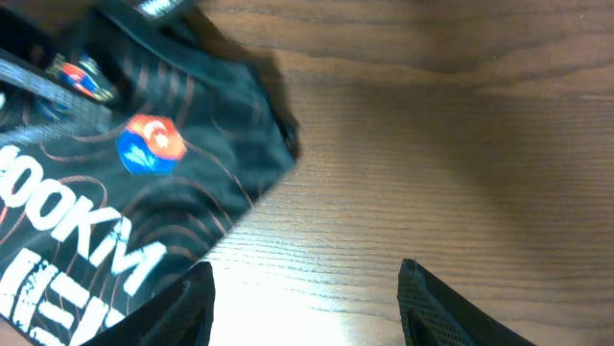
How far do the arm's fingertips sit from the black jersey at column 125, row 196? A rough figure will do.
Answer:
18 cm
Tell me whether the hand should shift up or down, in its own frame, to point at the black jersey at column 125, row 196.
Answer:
down
